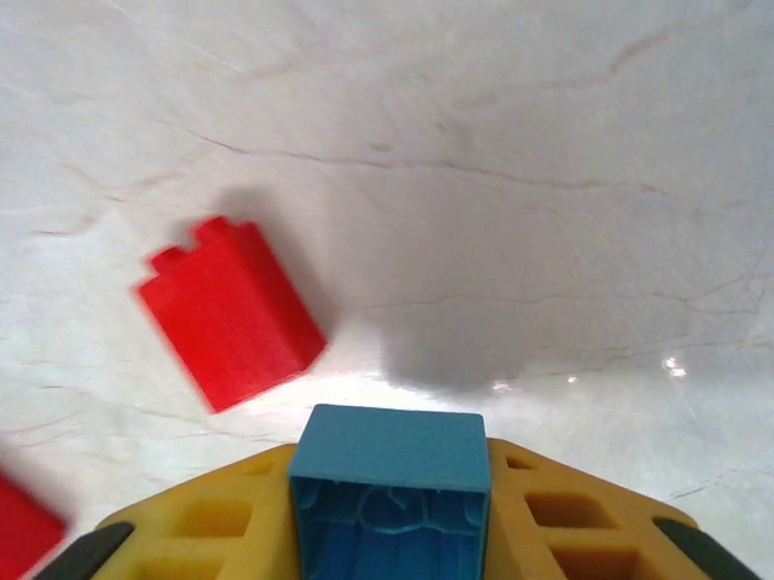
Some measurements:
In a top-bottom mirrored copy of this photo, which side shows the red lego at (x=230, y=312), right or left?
left
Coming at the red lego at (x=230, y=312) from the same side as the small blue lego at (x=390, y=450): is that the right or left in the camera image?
right
